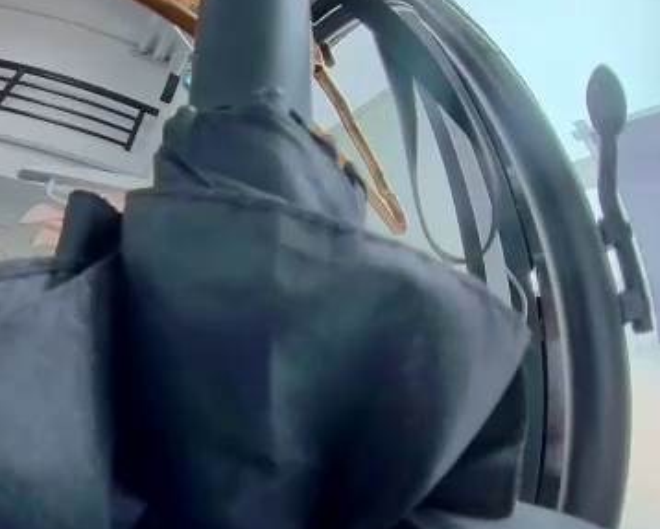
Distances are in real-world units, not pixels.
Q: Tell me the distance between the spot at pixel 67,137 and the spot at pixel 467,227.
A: ~250 centimeters
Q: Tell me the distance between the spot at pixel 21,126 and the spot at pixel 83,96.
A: ~71 centimeters
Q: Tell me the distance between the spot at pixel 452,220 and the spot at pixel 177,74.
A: ~178 centimeters
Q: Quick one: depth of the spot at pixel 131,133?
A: ~202 centimeters
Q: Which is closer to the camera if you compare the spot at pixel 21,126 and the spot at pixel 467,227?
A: The spot at pixel 467,227
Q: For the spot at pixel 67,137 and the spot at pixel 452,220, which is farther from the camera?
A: The spot at pixel 67,137
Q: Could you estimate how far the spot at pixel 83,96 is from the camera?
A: ~175 centimeters
